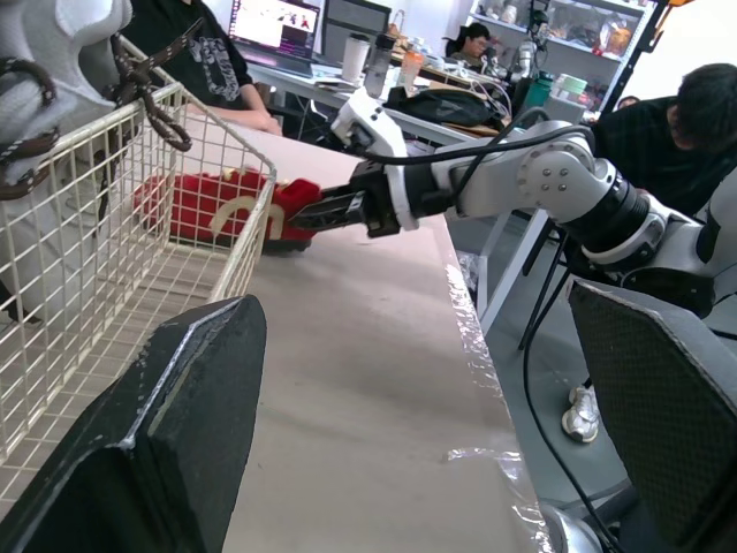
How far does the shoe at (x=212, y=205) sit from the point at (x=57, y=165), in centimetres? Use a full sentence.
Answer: From the point at (x=57, y=165) to the shoe at (x=212, y=205) it is 19.0 centimetres.
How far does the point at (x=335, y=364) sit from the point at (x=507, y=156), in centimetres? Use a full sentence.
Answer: From the point at (x=507, y=156) to the point at (x=335, y=364) it is 19.8 centimetres.
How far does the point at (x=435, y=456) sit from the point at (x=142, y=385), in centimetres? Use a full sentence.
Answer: From the point at (x=142, y=385) to the point at (x=435, y=456) it is 24.2 centimetres.
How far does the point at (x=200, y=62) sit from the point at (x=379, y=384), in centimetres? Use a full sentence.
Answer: From the point at (x=379, y=384) to the point at (x=200, y=62) it is 114.1 centimetres.
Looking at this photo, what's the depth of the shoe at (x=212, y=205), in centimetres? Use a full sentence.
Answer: The distance between the lens and the shoe at (x=212, y=205) is 37.3 centimetres.
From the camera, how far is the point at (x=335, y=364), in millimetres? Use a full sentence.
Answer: The camera is separated from the point at (x=335, y=364) by 320 millimetres.
